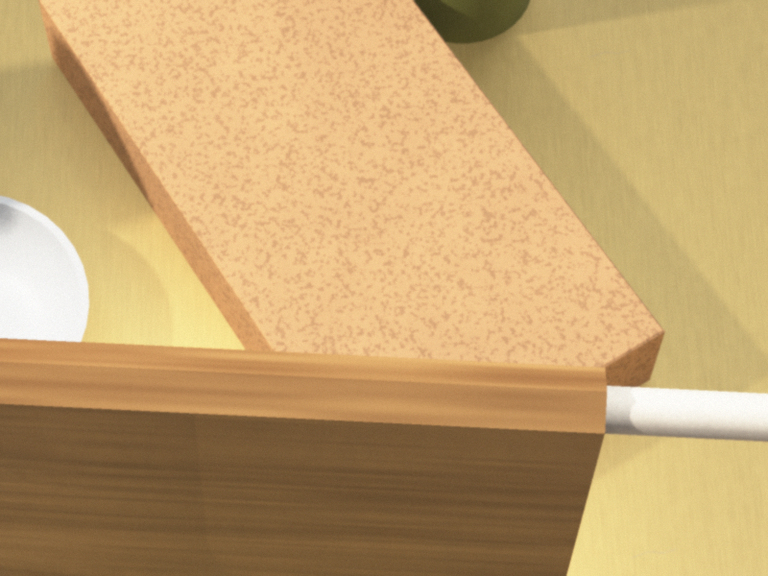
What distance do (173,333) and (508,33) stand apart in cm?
18.8

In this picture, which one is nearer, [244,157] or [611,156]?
[244,157]

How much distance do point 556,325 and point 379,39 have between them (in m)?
0.135

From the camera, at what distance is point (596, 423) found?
0.356 meters

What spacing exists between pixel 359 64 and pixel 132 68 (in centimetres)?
8.5

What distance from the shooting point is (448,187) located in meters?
0.765

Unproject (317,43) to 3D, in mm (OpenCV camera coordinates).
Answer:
(-25, -93, 792)

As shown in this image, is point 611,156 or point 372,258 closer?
point 372,258

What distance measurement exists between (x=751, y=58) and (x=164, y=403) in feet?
1.752

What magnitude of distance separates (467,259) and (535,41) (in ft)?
0.439

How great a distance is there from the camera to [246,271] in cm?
74.9

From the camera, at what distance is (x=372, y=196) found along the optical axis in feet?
2.503

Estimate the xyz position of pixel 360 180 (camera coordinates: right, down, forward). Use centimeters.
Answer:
(-0.9, -4.0, 76.6)

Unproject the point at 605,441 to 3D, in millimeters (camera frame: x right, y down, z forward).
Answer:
(82, 57, 769)

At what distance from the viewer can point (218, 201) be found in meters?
0.761

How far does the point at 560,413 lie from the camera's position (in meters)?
0.355

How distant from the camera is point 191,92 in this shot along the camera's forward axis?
0.781 metres

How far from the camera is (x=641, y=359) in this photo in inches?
29.62

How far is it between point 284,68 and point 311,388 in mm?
443

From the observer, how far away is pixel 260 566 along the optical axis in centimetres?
42.2
